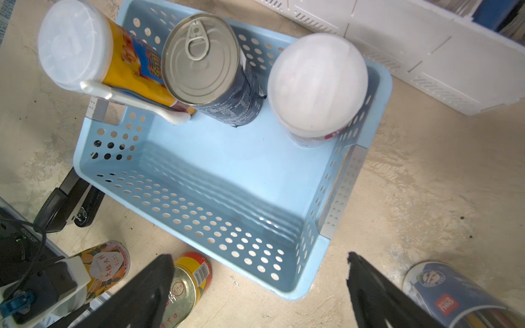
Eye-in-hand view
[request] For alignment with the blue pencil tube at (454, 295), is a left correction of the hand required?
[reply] No.
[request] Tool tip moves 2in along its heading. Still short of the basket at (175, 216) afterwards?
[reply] Yes.
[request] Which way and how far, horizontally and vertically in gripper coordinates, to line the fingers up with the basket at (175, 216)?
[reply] Left by 0.101m, then down by 0.063m.
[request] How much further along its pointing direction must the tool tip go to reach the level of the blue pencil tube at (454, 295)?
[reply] 0.039m.
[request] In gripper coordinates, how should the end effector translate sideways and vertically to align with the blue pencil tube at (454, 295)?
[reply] Right by 0.179m, then down by 0.091m.
